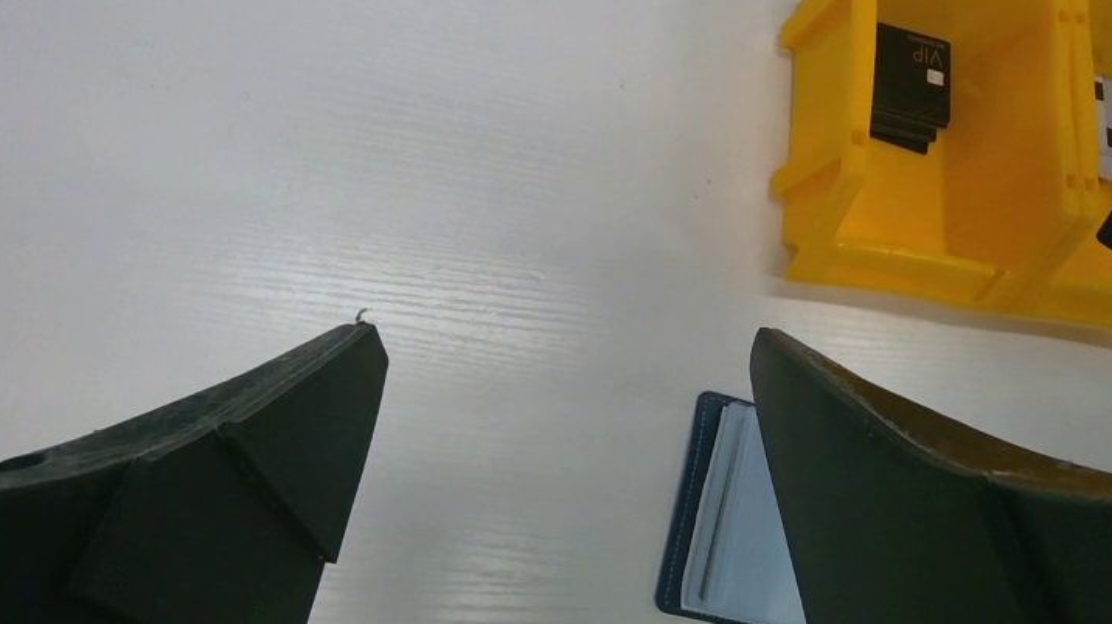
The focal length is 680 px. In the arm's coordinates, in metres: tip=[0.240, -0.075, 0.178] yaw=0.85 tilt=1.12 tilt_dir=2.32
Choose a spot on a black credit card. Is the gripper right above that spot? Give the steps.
Black credit card: pixel (912, 58)
Going straight down, the gripper lands at: (500, 380)
Error right in the picture ~ 0.232 m
Error up in the picture ~ 0.190 m
Picture right, in the arm's axes = (cos(yaw), sin(yaw)) = (cos(0.85), sin(0.85)) = (0.660, 0.751)
Picture up, in the arm's axes = (-sin(yaw), cos(yaw)) = (-0.751, 0.660)
Move = error right * picture right + error up * picture up = 0.232 * (0.660, 0.751) + 0.190 * (-0.751, 0.660) = (0.010, 0.300) m
Goal = tip + move = (0.240, -0.075) + (0.010, 0.300) = (0.250, 0.225) m
Distance to move = sqrt(0.010**2 + 0.300**2) = 0.300 m
Lined up (within 0.02 m)? 0.300 >= 0.02, so no
